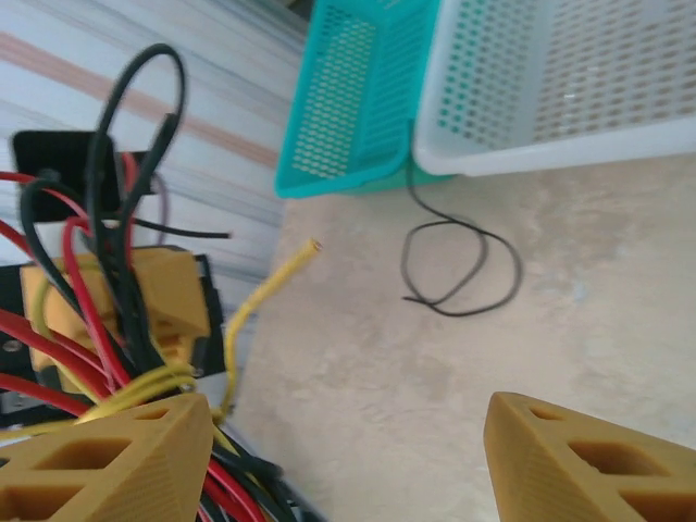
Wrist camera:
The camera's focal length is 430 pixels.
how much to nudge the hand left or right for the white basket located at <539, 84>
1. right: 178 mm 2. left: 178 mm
1
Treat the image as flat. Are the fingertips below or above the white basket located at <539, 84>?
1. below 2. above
1
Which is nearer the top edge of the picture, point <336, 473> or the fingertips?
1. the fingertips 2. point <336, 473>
1
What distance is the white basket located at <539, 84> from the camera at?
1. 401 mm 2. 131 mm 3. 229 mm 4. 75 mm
1
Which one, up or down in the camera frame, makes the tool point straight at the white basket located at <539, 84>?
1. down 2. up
2
